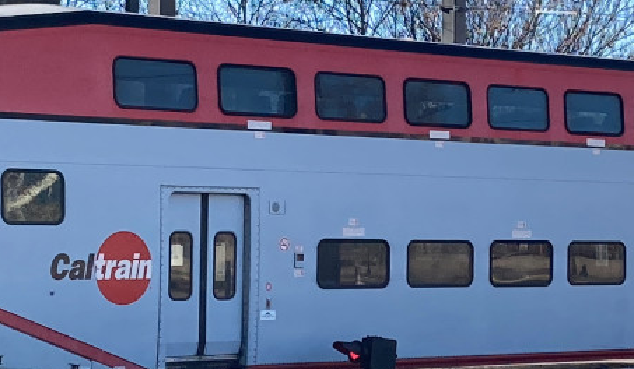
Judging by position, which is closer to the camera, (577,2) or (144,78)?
(144,78)

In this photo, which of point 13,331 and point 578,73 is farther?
point 578,73

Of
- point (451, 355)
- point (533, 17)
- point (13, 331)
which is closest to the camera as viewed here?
point (13, 331)

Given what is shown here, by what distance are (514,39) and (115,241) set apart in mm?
25643

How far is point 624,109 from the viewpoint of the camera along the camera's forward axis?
1860 cm

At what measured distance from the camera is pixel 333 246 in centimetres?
1624

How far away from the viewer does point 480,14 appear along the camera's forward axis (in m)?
39.0

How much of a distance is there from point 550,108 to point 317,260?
3853 mm

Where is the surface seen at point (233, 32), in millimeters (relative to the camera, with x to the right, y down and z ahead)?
(-891, -1610, 15682)

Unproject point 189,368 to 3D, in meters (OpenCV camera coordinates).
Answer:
(-1.33, 1.92, 15.35)

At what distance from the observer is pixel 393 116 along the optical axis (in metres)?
16.7

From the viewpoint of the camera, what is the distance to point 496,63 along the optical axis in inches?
689

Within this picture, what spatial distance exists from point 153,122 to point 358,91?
260 cm

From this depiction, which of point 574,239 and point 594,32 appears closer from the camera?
point 574,239

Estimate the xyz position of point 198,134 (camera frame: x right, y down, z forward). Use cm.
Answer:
(-124, -52, 1537)

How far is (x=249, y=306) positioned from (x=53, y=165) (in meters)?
2.63

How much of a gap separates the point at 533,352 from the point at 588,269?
50.4 inches

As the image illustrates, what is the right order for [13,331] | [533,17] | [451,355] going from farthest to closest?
[533,17] → [451,355] → [13,331]

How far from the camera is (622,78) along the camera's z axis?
18578 millimetres

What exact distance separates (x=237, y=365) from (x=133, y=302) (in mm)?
1407

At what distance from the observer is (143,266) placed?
15035mm

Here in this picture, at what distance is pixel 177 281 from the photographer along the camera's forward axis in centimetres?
1530

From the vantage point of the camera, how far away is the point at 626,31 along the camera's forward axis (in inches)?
1589
